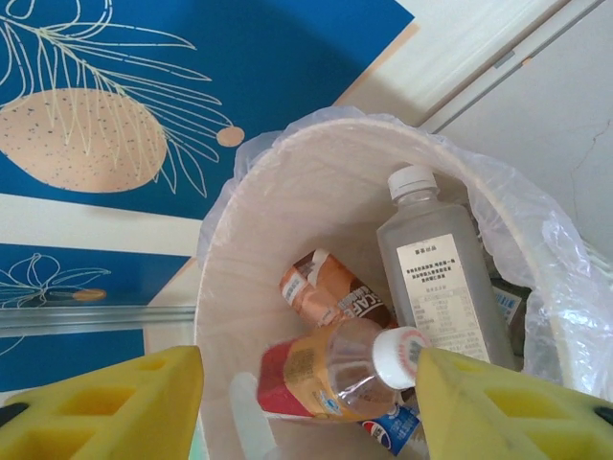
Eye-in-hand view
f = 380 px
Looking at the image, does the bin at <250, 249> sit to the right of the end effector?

No

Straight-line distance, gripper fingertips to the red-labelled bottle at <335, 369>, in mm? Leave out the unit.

121

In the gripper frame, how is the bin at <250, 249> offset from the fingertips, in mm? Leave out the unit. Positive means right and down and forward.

(-48, +81, +200)

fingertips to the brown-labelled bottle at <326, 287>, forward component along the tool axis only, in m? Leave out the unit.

0.181

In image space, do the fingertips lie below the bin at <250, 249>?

Yes

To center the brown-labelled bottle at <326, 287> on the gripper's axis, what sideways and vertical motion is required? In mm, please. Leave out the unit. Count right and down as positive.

(+14, +105)

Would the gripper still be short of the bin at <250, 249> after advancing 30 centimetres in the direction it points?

No

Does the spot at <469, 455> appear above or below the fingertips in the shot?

Below

